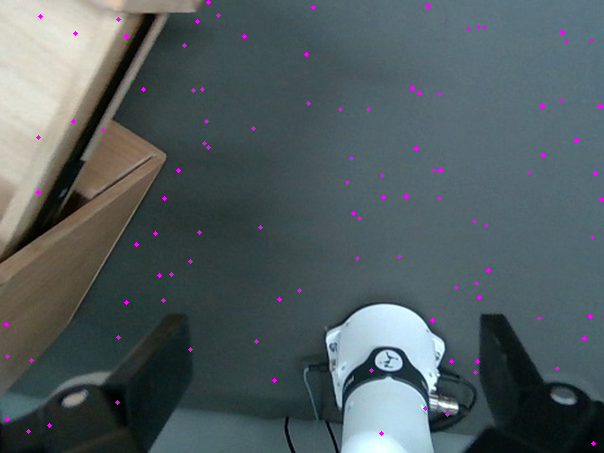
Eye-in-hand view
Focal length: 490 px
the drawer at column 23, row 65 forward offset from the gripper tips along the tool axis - 219 millimetres.
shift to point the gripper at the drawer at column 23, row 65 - Left by 241 millimetres, up by 92 millimetres.
